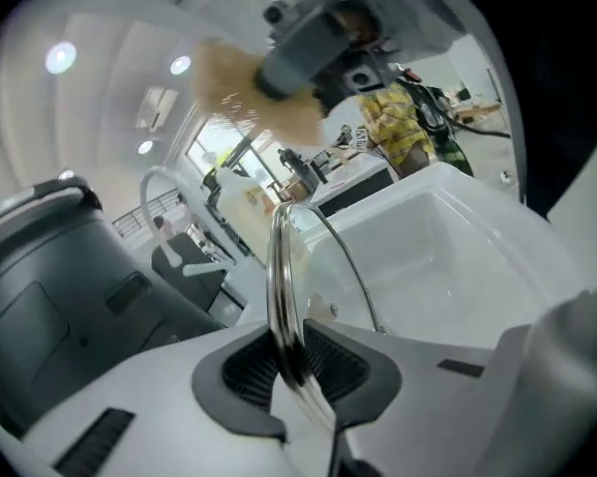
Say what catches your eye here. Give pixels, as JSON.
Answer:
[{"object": "scrubber", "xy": [240, 80]}]

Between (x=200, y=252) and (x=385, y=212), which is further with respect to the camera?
(x=200, y=252)

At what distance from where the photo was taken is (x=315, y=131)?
0.310ft

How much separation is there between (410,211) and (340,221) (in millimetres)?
161

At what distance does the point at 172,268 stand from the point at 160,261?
6.6 centimetres

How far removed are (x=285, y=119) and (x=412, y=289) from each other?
0.373 m

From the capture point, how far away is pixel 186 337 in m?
0.291

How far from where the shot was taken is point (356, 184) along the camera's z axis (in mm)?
707

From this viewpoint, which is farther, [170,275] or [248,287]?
[170,275]

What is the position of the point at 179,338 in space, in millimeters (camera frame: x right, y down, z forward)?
(-283, 241, 275)

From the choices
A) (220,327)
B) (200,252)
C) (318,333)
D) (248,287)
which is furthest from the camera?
(200,252)

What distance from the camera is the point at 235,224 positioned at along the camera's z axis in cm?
26.0

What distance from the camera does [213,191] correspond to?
52.44 inches

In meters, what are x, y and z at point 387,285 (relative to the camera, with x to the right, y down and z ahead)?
(0.211, 0.109, 0.334)

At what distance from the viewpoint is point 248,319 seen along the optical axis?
0.257 metres

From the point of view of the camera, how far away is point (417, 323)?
234 mm

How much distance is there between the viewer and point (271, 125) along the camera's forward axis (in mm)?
81

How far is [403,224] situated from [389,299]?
0.169m
